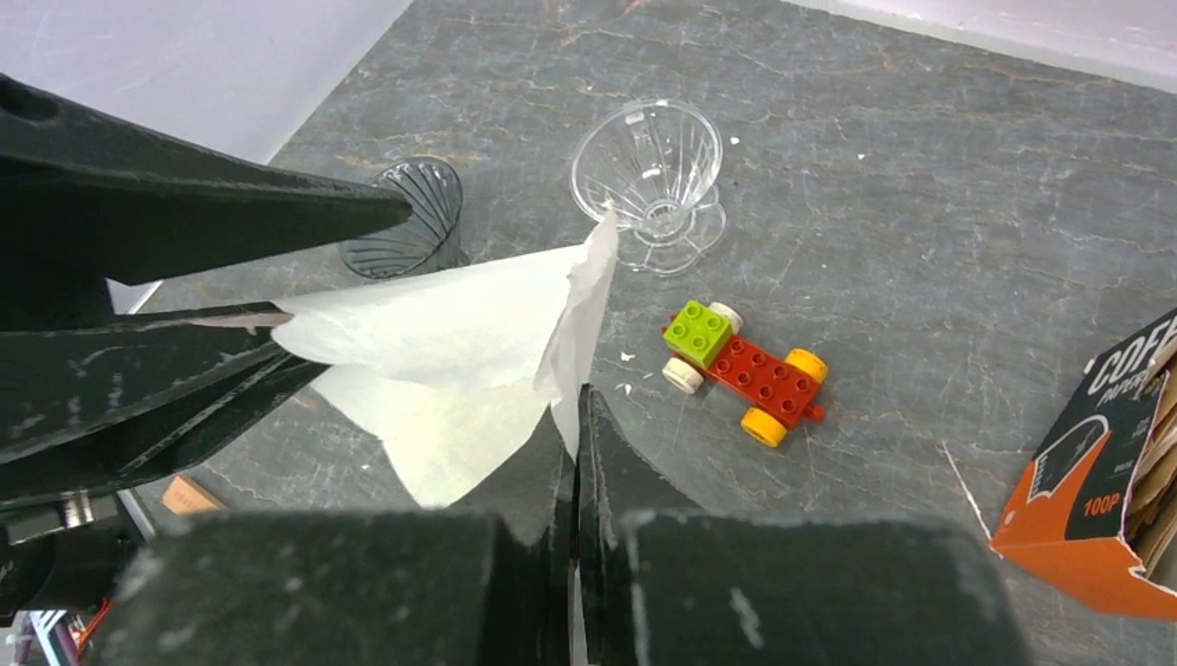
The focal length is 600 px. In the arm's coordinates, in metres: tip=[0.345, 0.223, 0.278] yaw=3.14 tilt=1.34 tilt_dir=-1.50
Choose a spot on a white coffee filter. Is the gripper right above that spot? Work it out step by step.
White coffee filter: at (446, 347)
Going straight down, the gripper lands at: (707, 534)
Error right in the image ≈ -0.024 m
Error up in the image ≈ 0.007 m
Image right, in the arm's axes = (cos(yaw), sin(yaw)) = (cos(3.14), sin(3.14)) = (-1.000, 0.002)
Image up, in the arm's axes = (-sin(yaw), cos(yaw)) = (-0.002, -1.000)
Move = error right × image right + error up × image up = -0.024 × (-1.000, 0.002) + 0.007 × (-0.002, -1.000) = (0.024, -0.007) m
Target = tip + move = (0.345, 0.223) + (0.024, -0.007) = (0.369, 0.216) m
Distance to move = √(0.024² + (-0.007)²) = 0.025 m
Lined up (within 0.02 m)? 0.025 ≥ 0.02, so no
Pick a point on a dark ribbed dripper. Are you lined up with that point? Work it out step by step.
Dark ribbed dripper: at (432, 204)
Going straight down, the gripper lands at: (707, 534)
Error right in the image ≈ -0.197 m
Error up in the image ≈ 0.263 m
Image right, in the arm's axes = (cos(yaw), sin(yaw)) = (cos(3.14), sin(3.14)) = (-1.000, 0.002)
Image up, in the arm's axes = (-sin(yaw), cos(yaw)) = (-0.002, -1.000)
Move = error right × image right + error up × image up = -0.197 × (-1.000, 0.002) + 0.263 × (-0.002, -1.000) = (0.196, -0.263) m
Target = tip + move = (0.345, 0.223) + (0.196, -0.263) = (0.541, -0.040) m
Distance to move = √(0.196² + (-0.263)²) = 0.328 m
Lined up (within 0.02 m)? 0.328 ≥ 0.02, so no
